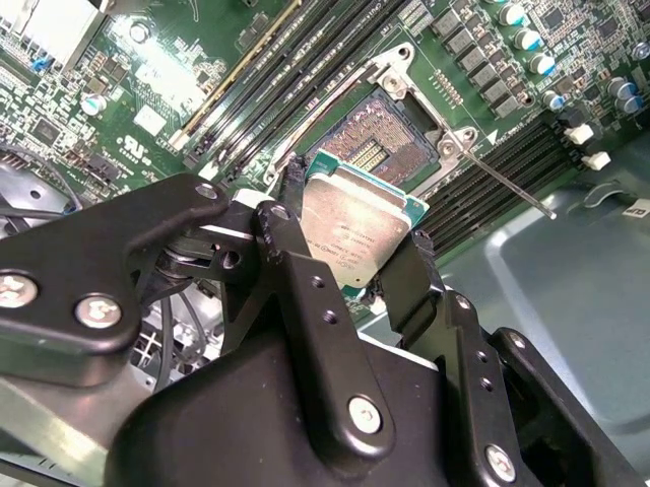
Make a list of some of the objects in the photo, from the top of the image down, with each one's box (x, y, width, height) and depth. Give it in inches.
1. green motherboard: [0, 0, 650, 203], 8.0 in
2. silver capacitor: [499, 4, 27, 22], 6.9 in
3. silver capacitor: [607, 77, 31, 23], 7.6 in
4. silver capacitor: [542, 90, 23, 22], 7.7 in
5. silver capacitor: [80, 93, 28, 24], 7.7 in
6. silver capacitor: [616, 96, 27, 19], 7.7 in
7. metal CPU socket: [302, 152, 126, 136], 5.7 in

